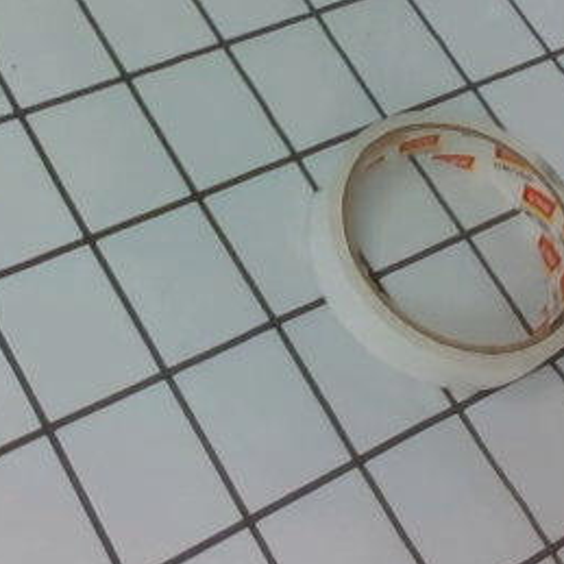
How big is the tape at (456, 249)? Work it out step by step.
Actual size ≈ 9.4 cm
Edge pixels: (358, 135), (541, 365)
Size in the image = √((541 − 358)² + (365 − 135)²) = 294 px
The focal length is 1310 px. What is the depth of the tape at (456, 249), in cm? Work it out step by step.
Depth = focal length × actual size / size in the image = 1310 × 9.4 / 294 = 41.9 cm
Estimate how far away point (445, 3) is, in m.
0.498
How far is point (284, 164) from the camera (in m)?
0.443
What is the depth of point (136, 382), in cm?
39.2
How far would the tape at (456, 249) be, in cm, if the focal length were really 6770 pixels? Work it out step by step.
Depth = focal length × actual size / size in the image = 6770 × 9.4 / 294 = 216.5 cm
